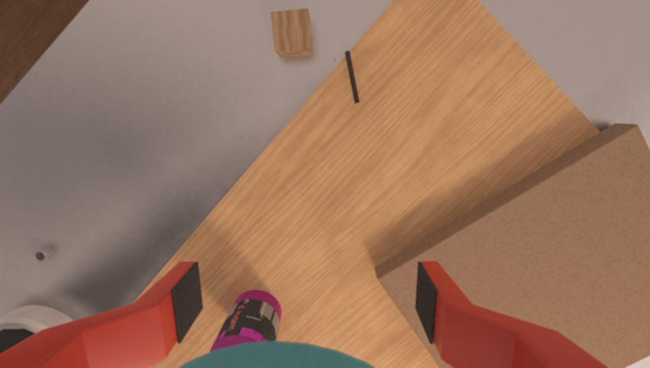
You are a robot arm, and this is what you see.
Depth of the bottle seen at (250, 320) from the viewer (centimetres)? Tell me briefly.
Along the camera's viewing axis, the bottle seen at (250, 320) is 25.1 cm out.

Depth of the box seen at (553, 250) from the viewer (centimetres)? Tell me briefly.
Along the camera's viewing axis, the box seen at (553, 250) is 25.8 cm out.

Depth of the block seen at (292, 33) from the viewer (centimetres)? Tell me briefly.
Along the camera's viewing axis, the block seen at (292, 33) is 22.3 cm out.

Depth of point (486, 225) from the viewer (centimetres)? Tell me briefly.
Along the camera's viewing axis, point (486, 225) is 25.5 cm out.

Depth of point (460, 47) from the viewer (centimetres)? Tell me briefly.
Along the camera's viewing axis, point (460, 47) is 24.6 cm out.

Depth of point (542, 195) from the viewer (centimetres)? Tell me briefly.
Along the camera's viewing axis, point (542, 195) is 24.8 cm out.

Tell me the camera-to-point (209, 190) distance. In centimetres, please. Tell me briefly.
Point (209, 190) lies at roughly 27.6 cm from the camera.

